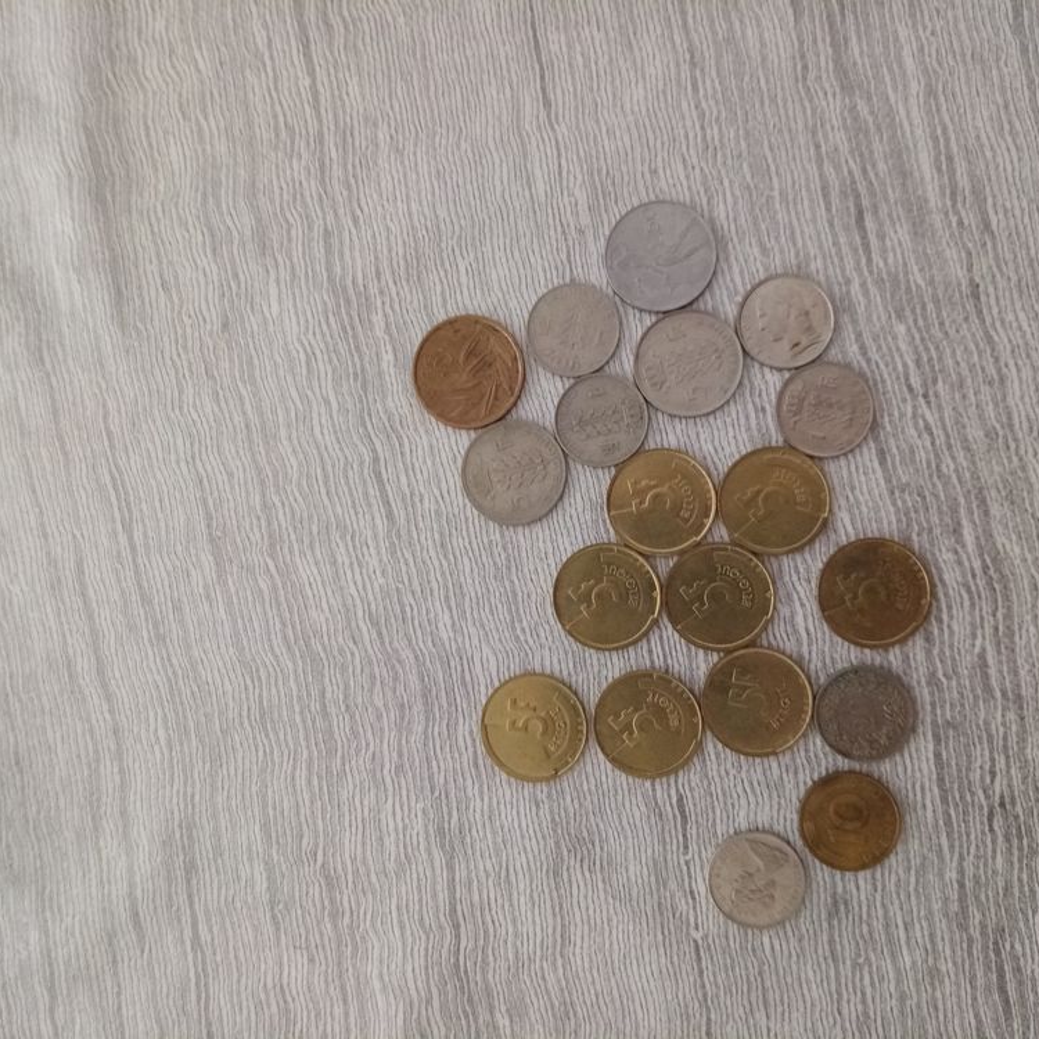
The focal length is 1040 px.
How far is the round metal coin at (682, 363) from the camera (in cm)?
23.7
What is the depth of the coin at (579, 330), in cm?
23.8
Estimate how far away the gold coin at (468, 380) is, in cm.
23.9
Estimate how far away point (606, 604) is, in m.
0.235
